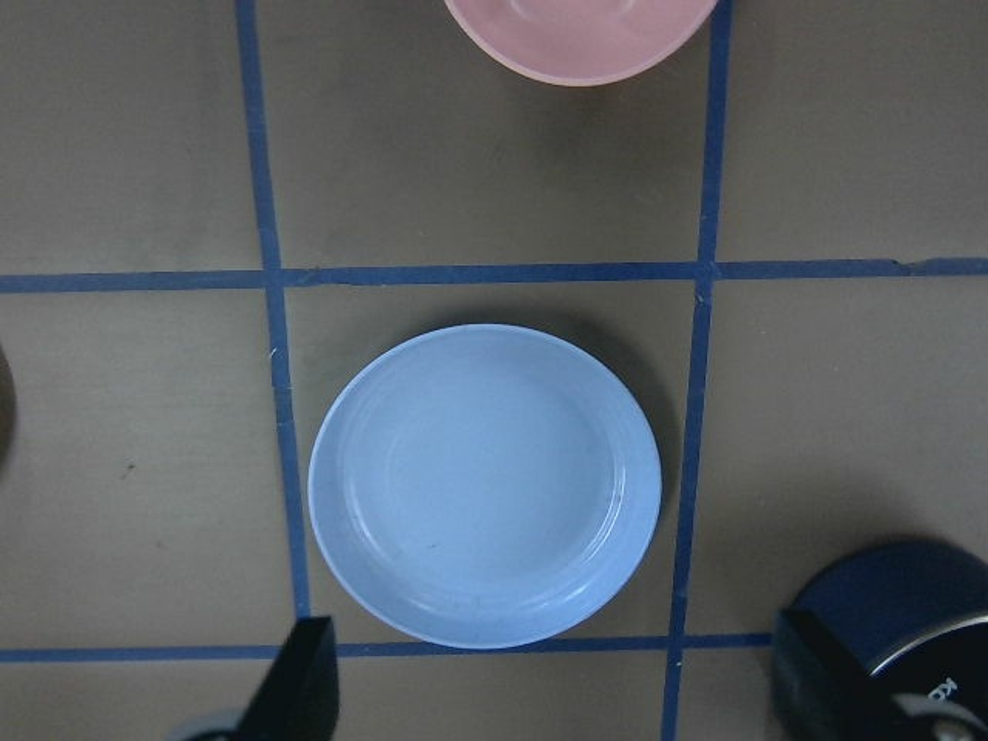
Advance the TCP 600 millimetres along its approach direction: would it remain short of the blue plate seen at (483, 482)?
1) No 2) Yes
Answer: 1
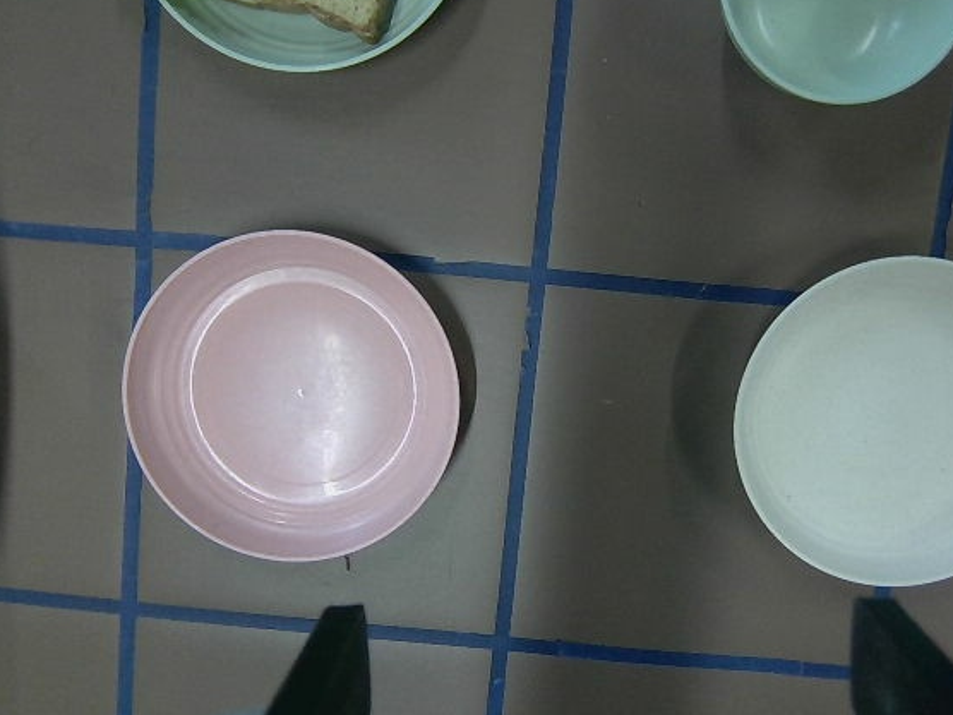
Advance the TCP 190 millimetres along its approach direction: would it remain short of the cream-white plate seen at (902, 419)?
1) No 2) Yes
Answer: 2
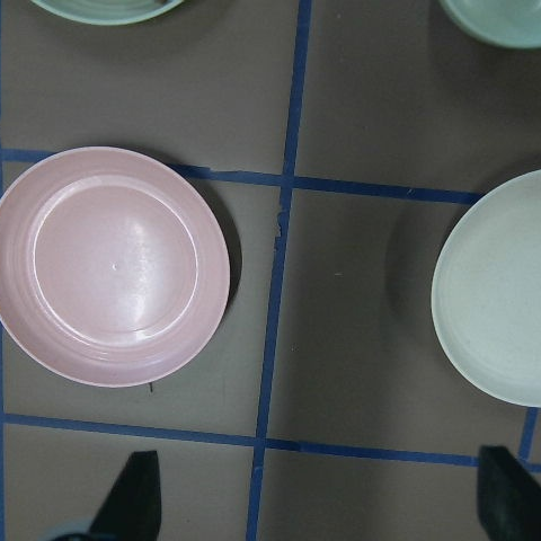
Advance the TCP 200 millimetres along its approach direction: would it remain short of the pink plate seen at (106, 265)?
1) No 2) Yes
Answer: 2
